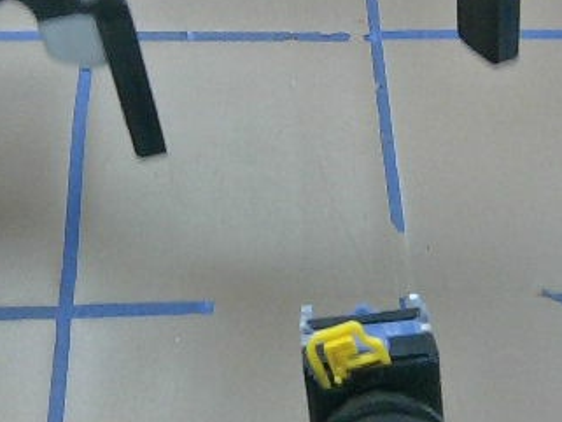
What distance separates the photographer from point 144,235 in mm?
594

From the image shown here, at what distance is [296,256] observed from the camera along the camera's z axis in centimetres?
58.9

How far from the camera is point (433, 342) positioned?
181 mm

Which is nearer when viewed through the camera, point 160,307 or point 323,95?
point 160,307

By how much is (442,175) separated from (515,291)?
10.5 centimetres

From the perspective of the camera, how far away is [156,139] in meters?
0.26

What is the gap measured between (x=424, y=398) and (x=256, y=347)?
39.0 centimetres

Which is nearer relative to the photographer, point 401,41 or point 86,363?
point 86,363

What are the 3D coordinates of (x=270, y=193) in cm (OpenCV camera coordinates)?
(-0.8, -1.3, 61.1)

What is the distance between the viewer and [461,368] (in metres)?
0.56

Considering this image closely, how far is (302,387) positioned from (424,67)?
0.942 feet

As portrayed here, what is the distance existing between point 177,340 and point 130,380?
40 millimetres

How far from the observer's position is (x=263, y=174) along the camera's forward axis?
0.62 m

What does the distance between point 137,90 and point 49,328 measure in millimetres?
358

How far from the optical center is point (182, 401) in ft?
1.78

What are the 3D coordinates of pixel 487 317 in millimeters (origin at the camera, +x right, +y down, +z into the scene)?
(147, 76, 571)

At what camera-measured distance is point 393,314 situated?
0.634ft

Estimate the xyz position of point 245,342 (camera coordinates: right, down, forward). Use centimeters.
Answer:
(-2.4, 9.0, 56.0)

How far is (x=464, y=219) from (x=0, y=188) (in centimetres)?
34.4

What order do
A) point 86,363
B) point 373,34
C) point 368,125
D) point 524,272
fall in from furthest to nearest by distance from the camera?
point 373,34, point 368,125, point 524,272, point 86,363

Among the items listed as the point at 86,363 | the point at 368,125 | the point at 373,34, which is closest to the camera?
the point at 86,363

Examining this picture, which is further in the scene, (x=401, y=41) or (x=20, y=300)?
(x=401, y=41)

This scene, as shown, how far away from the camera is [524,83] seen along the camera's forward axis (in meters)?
0.67
